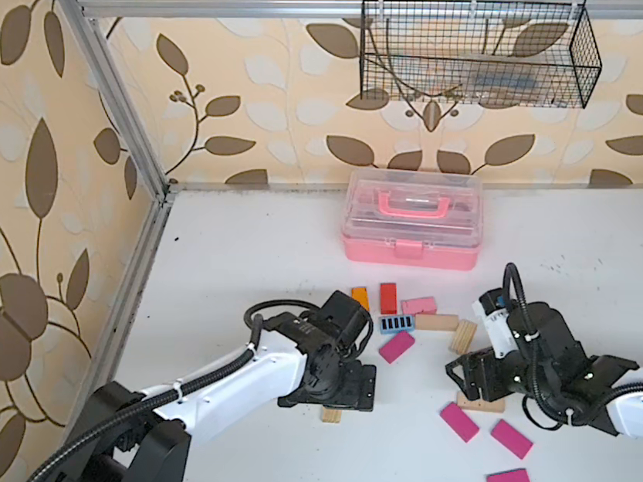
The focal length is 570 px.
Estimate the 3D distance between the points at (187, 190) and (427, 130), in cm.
54.4
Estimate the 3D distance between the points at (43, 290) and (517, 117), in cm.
89.0
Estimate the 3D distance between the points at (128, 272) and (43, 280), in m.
0.276
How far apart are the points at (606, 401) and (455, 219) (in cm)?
49.3
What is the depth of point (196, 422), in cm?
47.5
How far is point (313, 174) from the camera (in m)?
1.241
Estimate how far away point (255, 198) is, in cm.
121.9
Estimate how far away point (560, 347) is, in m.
0.674
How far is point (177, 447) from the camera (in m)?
0.438
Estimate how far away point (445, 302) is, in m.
1.034
